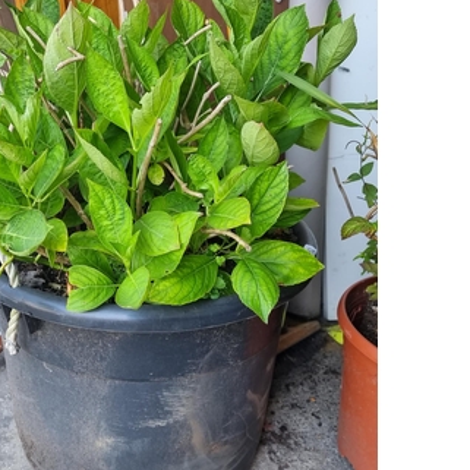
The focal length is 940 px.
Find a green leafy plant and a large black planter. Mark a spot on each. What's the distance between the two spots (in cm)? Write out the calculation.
Green leafy plant: pixel (371, 204), depth ≈ 148.4 cm
Large black planter: pixel (141, 394), depth ≈ 134.1 cm
Gap across the image ≈ 46.3 cm
Depth gap = 148.4 − 134.1 = 14.3 cm
Straight-line distance = √(gap across the image² + depth gap²) = √(46.3² + 14.3²) = 48.5 cm
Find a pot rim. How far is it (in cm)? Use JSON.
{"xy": [128, 315], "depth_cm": 123.5}
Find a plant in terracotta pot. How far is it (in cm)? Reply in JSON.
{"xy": [362, 328], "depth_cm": 149.9}
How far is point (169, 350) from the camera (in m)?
1.301
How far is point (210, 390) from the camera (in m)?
1.361
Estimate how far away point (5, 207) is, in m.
1.194
